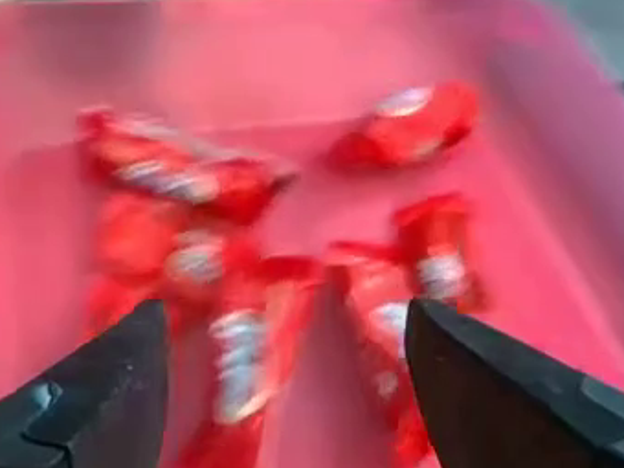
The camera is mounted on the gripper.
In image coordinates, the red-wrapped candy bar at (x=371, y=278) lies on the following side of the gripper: right.
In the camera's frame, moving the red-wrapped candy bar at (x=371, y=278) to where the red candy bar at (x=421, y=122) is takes 3.2 centimeters right, 6.7 centimeters up and 4.7 centimeters forward.
